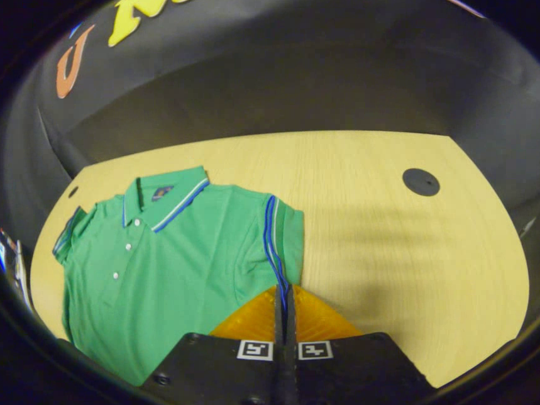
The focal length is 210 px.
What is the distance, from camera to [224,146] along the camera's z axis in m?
0.348

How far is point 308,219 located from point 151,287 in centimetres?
19.2

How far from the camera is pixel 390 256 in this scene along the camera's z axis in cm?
15.5

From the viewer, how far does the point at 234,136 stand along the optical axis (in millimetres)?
365

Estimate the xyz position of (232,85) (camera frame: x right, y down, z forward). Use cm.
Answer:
(-6.2, -20.3, 25.8)

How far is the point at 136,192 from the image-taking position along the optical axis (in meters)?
0.289

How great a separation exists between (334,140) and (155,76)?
0.337m

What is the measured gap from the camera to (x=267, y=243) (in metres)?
0.191

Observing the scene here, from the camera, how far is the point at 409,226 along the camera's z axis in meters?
0.171

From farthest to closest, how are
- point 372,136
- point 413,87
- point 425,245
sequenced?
point 372,136 > point 413,87 > point 425,245

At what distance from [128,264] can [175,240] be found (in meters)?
0.080

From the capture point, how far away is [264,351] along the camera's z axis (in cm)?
5.8

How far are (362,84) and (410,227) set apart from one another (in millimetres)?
234

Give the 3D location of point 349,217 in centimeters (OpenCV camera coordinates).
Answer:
(8.2, 1.8, 19.8)

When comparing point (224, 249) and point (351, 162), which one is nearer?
point (224, 249)

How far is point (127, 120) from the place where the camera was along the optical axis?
327mm

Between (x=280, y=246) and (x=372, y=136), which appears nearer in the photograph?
(x=280, y=246)

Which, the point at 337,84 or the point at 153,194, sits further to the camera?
the point at 153,194

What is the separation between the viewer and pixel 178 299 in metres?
0.159

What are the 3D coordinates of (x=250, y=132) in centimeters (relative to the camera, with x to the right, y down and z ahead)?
(-3.8, -14.7, 35.2)

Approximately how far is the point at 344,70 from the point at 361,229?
241mm

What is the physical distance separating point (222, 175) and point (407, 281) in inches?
10.84

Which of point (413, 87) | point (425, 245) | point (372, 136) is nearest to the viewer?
point (425, 245)
